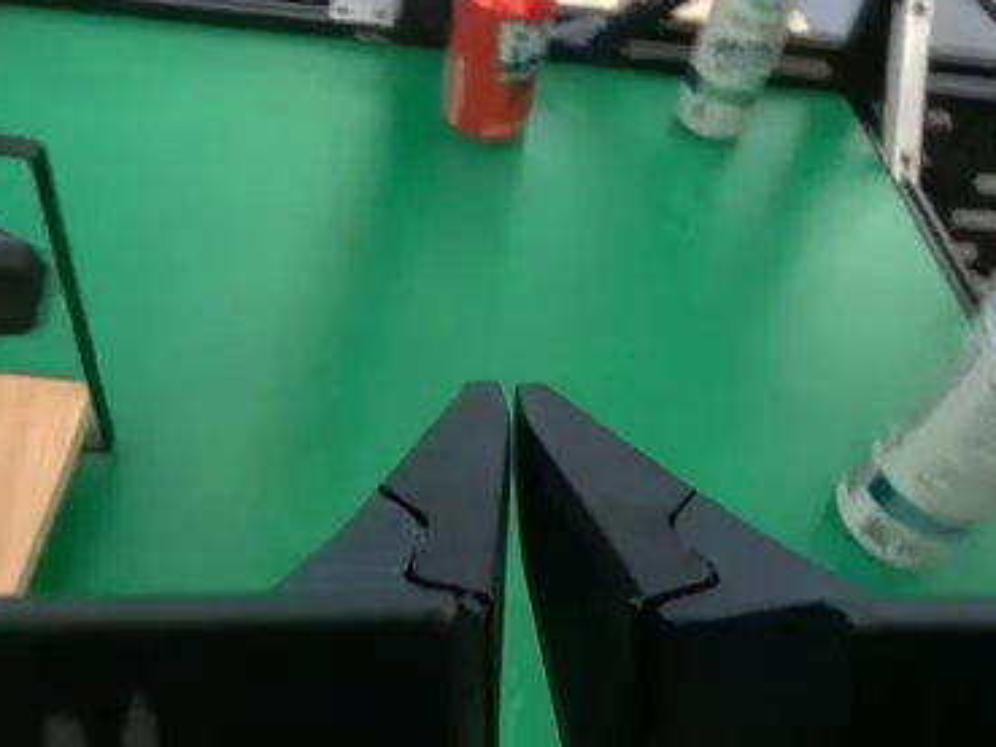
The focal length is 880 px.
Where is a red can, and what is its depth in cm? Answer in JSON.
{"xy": [506, 4], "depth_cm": 56.1}
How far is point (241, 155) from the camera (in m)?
0.602
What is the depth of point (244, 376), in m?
0.471
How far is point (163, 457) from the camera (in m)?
0.431
